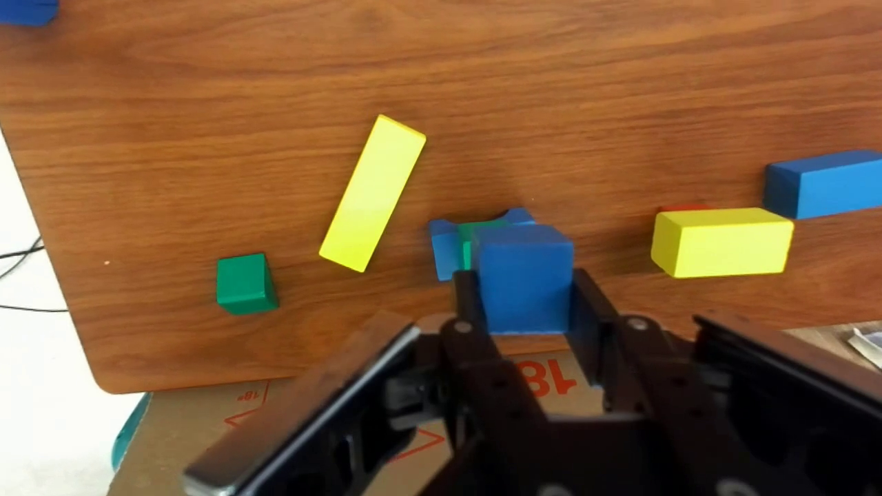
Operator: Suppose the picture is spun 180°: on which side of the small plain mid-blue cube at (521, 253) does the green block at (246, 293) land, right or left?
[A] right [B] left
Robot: A
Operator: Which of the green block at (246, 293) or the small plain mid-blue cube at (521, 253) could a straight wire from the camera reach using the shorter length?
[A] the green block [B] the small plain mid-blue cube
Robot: B
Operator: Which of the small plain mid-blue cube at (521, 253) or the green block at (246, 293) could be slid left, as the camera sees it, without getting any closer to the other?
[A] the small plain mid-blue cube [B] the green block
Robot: B
